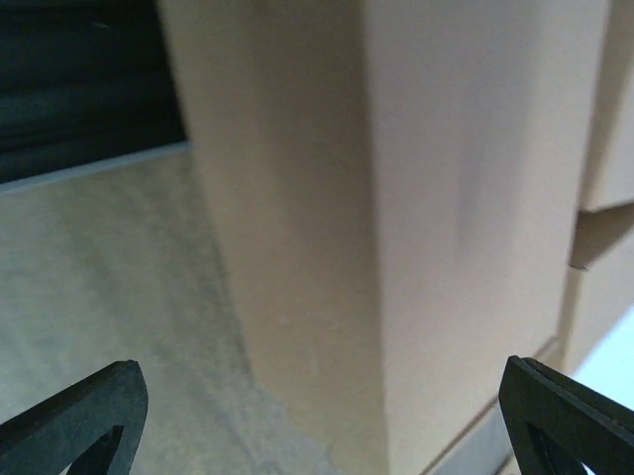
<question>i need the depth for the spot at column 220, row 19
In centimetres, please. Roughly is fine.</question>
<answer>Around 11 centimetres.</answer>
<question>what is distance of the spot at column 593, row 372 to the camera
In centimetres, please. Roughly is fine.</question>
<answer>Looks like 49 centimetres.</answer>
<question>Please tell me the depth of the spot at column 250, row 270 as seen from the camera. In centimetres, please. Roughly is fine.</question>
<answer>Estimated at 16 centimetres.</answer>
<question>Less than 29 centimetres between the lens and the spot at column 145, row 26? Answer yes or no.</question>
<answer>Yes.</answer>
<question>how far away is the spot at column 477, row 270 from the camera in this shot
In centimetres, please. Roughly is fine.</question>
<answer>The spot at column 477, row 270 sits about 14 centimetres away.</answer>
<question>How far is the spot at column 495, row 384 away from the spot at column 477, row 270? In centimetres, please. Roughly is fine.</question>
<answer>Roughly 7 centimetres.</answer>
